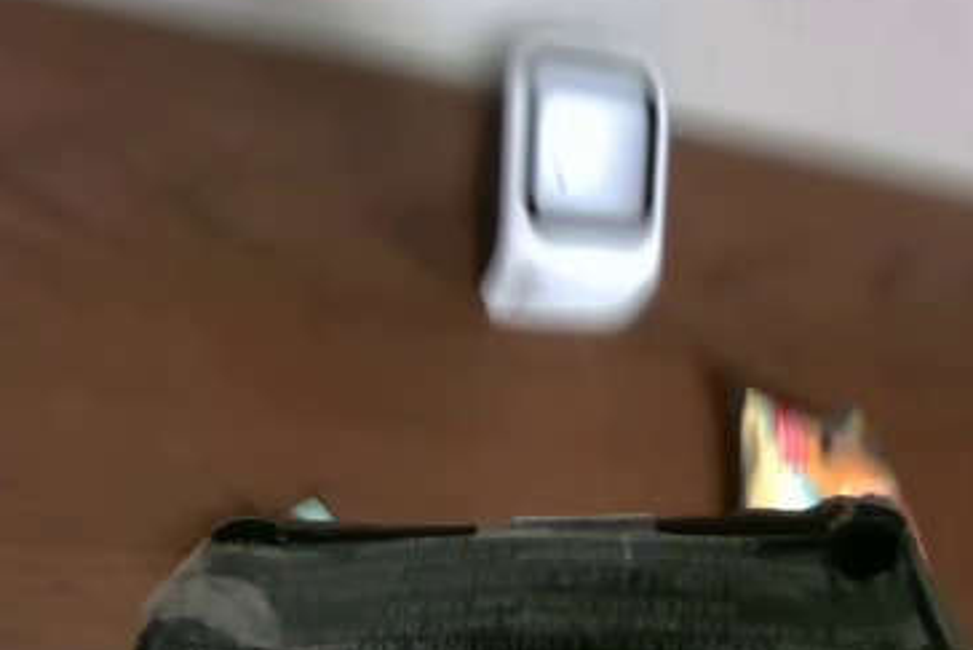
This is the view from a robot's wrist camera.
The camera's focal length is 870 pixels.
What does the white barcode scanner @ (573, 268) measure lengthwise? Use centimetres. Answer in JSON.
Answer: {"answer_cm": 14.7}
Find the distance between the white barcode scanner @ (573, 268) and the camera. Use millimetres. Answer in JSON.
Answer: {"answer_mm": 440}
